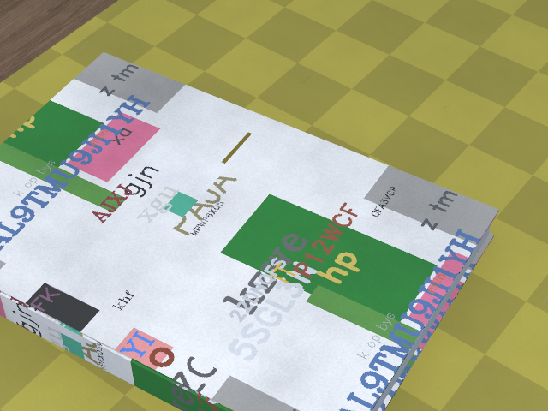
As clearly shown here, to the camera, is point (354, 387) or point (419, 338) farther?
point (419, 338)

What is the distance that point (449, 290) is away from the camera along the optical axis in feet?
1.50

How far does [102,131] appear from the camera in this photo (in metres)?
0.51

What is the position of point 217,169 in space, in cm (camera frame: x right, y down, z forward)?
(-2.5, -1.5, 49.1)

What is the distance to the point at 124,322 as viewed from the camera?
43.4cm

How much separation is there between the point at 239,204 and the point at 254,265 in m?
0.04

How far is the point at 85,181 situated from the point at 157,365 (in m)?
0.10

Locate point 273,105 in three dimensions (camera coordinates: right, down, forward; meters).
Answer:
(0.000, -0.048, 0.545)

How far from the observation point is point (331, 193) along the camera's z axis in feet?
1.58

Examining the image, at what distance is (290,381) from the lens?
0.41 metres

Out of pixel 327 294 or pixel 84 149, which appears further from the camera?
pixel 84 149

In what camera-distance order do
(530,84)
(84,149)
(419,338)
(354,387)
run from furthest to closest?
(530,84) → (84,149) → (419,338) → (354,387)

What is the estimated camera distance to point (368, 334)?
0.43 metres

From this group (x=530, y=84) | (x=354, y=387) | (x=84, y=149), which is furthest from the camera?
(x=530, y=84)

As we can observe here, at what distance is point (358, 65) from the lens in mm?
566

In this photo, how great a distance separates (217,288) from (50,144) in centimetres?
11.3

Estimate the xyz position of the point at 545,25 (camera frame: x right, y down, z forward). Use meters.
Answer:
(0.141, -0.094, 0.587)

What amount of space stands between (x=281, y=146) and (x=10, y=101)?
142mm

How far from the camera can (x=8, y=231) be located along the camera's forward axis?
0.47m

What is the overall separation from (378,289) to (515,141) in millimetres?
126

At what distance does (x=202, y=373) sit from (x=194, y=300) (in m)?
0.04

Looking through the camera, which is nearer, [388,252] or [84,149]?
[388,252]

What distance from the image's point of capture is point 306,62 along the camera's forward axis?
1.864 feet
